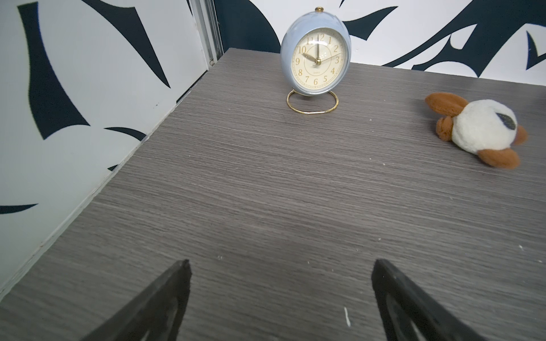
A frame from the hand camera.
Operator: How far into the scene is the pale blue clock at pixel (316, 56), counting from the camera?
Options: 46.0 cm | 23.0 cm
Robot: 23.0 cm
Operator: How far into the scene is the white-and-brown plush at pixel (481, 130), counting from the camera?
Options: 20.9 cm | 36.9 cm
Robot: 20.9 cm
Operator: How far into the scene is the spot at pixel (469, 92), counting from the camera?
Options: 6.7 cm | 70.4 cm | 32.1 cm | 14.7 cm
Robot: 32.1 cm
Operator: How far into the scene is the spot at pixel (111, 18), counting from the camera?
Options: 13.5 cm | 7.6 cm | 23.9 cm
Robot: 23.9 cm
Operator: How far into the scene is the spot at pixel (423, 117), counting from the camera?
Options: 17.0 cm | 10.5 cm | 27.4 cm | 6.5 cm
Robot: 27.4 cm
